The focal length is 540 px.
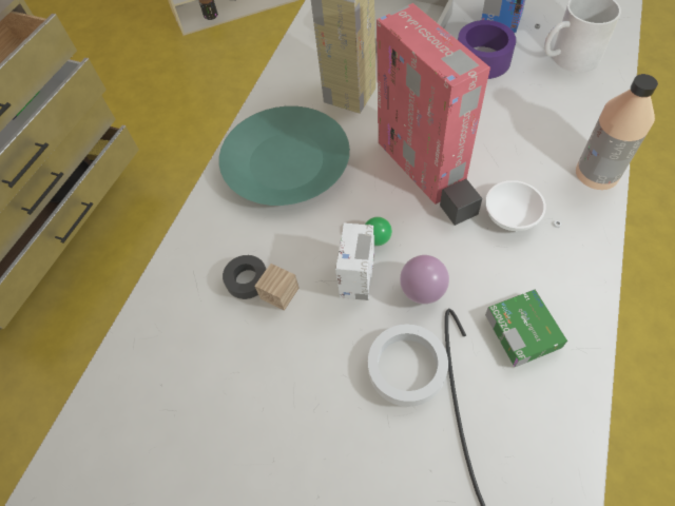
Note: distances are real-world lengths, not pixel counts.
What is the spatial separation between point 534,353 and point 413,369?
6.02 inches

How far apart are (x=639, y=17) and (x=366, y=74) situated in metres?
0.581

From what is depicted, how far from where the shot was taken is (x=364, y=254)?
2.262 ft

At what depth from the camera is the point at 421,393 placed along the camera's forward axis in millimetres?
650

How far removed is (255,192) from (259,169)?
0.055 metres

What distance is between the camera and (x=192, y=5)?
2611 millimetres

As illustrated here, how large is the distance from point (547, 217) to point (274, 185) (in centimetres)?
42.7

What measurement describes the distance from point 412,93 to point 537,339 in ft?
1.185

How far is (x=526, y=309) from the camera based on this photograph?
0.693 metres

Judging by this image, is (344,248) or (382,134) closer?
(344,248)

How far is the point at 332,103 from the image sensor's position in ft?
3.104

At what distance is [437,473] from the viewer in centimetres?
62.4

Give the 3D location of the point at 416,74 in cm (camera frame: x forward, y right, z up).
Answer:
(68.0, 10.0, 22.8)

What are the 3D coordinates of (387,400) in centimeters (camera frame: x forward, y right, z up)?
(66.9, 6.3, -18.4)

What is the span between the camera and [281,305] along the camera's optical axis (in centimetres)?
73.7

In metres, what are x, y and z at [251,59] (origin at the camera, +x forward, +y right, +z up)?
(2.394, -0.379, 0.856)

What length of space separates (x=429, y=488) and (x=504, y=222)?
1.283ft

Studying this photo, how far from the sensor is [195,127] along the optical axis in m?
2.201

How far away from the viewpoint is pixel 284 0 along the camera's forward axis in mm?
2589
